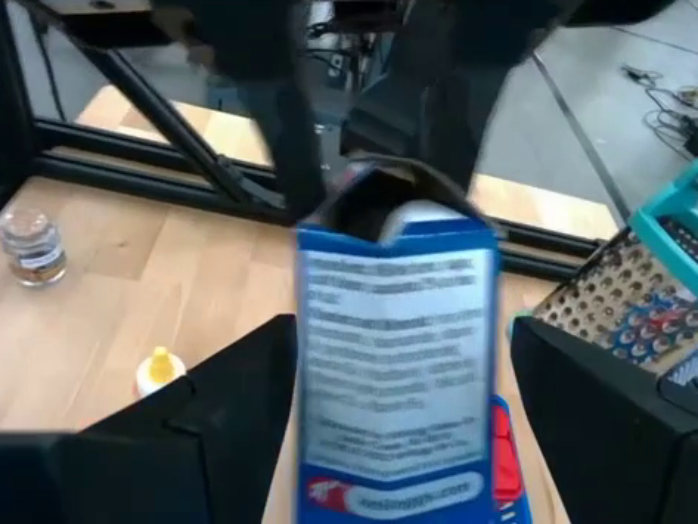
From the camera's perspective, should a hand pushing the small bottle at column 31, row 242 sideways away from the gripper start on its right or left side? Answer in JSON.

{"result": "right"}

Would moving the gripper left in the camera's view bring it closer to the small bottle at column 31, row 242? Answer in JSON.

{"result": "yes"}

